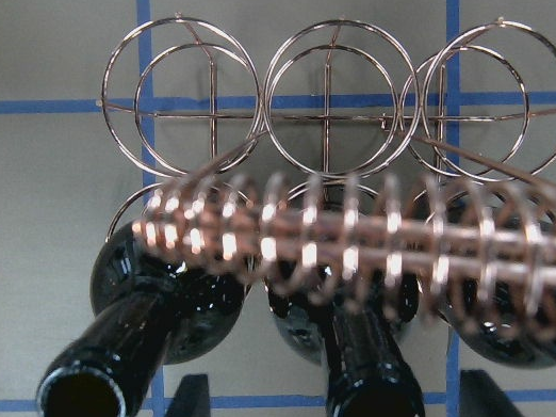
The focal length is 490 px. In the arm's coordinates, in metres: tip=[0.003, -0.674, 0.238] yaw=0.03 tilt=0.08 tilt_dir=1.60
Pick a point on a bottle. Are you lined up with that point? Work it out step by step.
Bottle: pixel (161, 311)
Where the gripper would land: (332, 389)
Error right in the image ≈ -0.059 m
Error up in the image ≈ 0.023 m
Image right, in the arm's axes = (cos(yaw), sin(yaw)) = (cos(0.03), sin(0.03)) = (1.000, 0.030)
Image up, in the arm's axes = (-sin(yaw), cos(yaw)) = (-0.030, 1.000)
Move = error right · image right + error up · image up = -0.059 · (1.000, 0.030) + 0.023 · (-0.030, 1.000) = (-0.060, 0.021) m
Goal = tip + move = (0.003, -0.674) + (-0.060, 0.021) = (-0.057, -0.653) m
Distance to move = √((-0.060)² + 0.021²) = 0.064 m
Lined up (within 0.02 m)? 0.064 ≥ 0.02, so no
